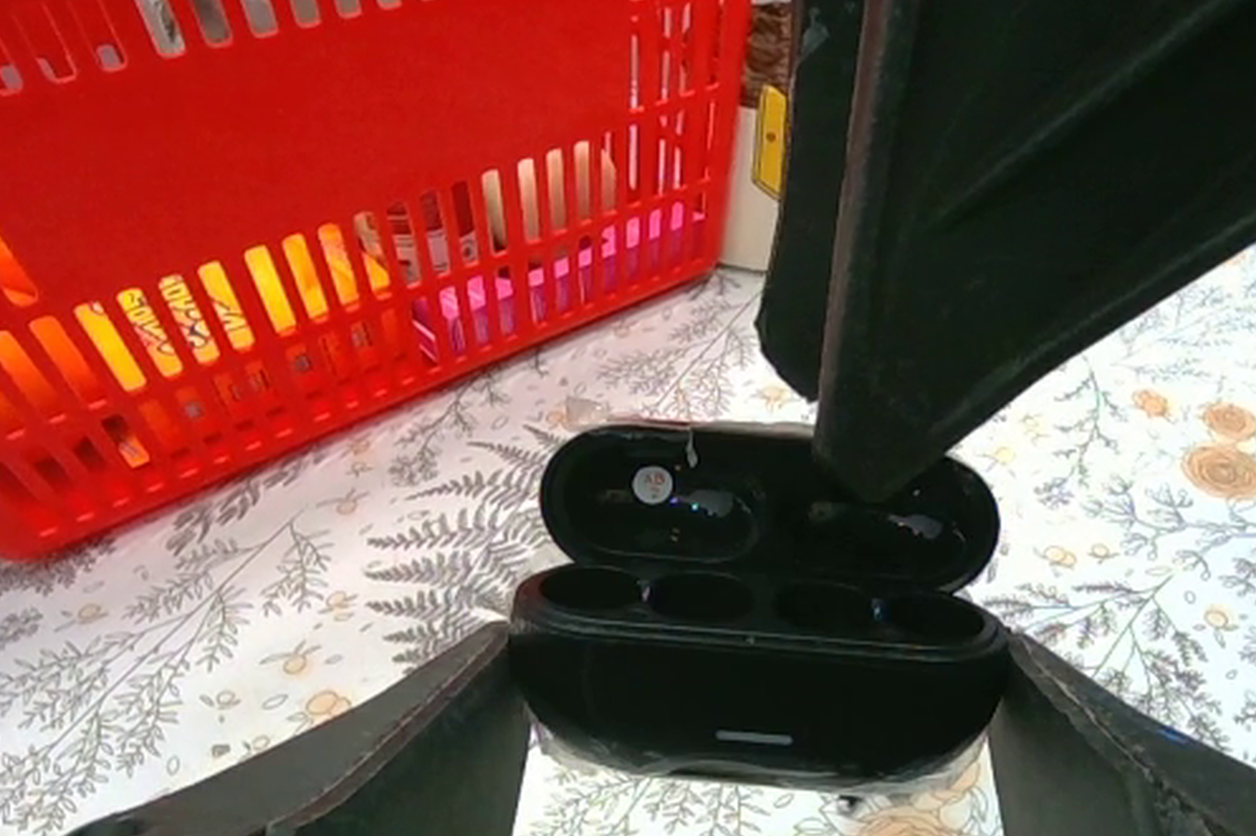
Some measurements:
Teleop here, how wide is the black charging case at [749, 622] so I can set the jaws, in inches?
2.5 inches.

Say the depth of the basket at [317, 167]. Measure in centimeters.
38.5 centimeters.

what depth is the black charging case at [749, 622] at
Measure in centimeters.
12.7 centimeters.

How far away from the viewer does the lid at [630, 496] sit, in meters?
0.143 meters.

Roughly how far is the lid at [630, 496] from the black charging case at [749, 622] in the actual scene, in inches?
1.1 inches.

